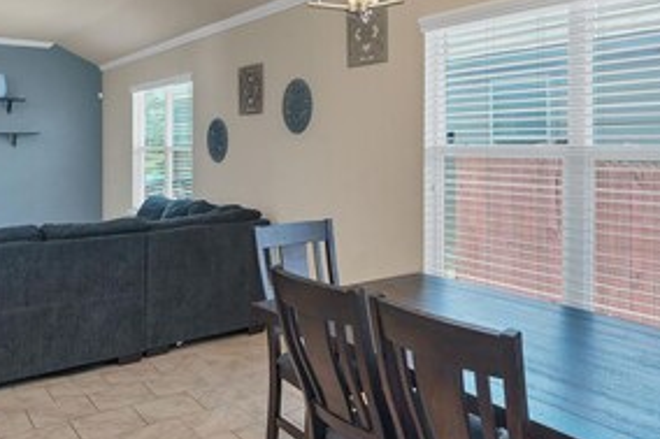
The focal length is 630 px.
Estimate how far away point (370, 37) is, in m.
3.99
